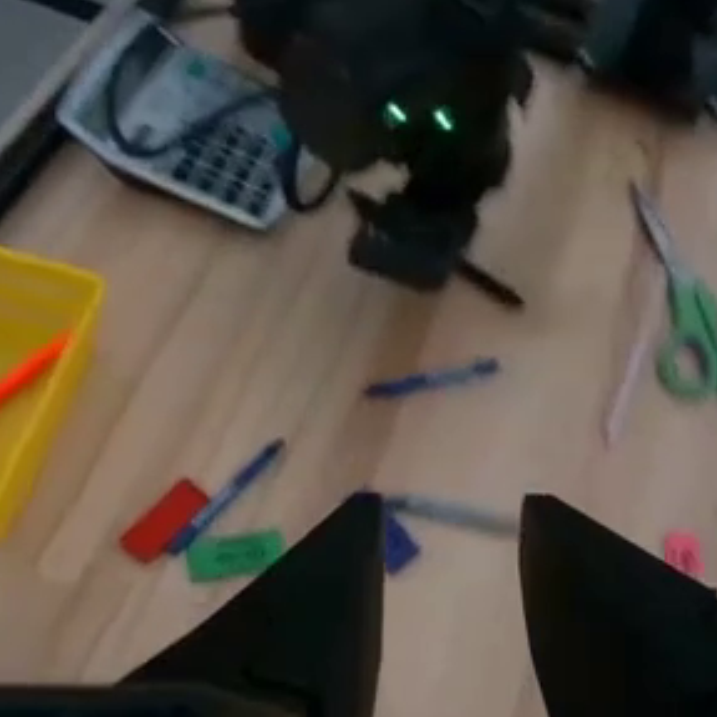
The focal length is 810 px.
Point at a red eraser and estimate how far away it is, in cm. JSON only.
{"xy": [145, 538], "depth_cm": 41.6}
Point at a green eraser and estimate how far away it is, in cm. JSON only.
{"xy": [222, 556], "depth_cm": 41.9}
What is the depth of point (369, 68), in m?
0.32
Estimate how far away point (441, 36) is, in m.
0.34
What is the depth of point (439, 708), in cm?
40.5
